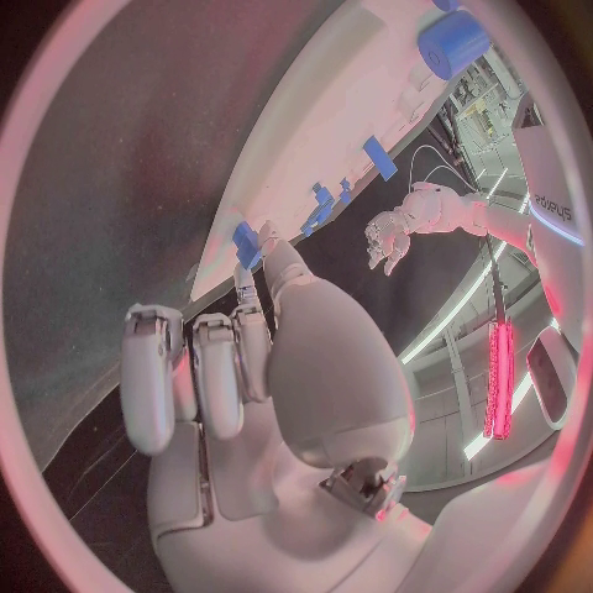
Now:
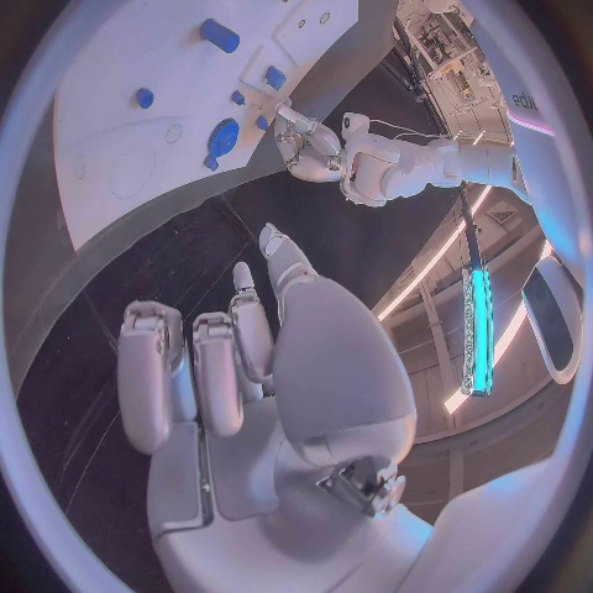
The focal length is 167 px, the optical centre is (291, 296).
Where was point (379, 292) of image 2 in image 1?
[408, 337]
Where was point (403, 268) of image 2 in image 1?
[432, 315]
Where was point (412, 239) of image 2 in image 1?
[441, 287]
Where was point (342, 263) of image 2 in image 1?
[376, 308]
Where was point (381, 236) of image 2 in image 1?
[413, 284]
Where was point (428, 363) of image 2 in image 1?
[448, 410]
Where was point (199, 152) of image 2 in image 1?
[301, 218]
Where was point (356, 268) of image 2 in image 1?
[388, 314]
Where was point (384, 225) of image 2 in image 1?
[417, 274]
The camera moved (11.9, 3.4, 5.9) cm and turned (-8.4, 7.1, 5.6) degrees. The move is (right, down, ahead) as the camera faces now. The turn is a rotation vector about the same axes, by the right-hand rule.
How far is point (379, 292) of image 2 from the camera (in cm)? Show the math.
In image 1: (408, 337)
Lens distortion: too large to triangulate
Depth by eye ≈ 126.8 cm
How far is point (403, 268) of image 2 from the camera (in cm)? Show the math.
In image 1: (432, 315)
Lens distortion: too large to triangulate
Depth by eye ≈ 117.5 cm
